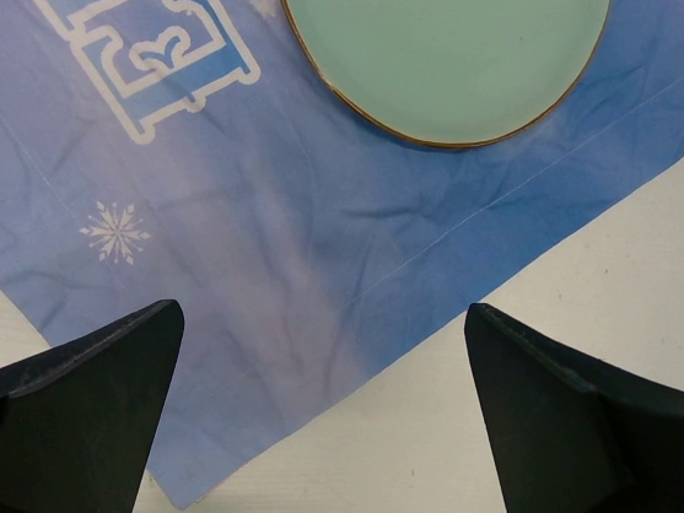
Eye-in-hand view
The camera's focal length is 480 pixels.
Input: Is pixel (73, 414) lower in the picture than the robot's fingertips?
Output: Yes.
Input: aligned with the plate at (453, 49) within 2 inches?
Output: No.
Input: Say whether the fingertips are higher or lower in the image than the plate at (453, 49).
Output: Lower.
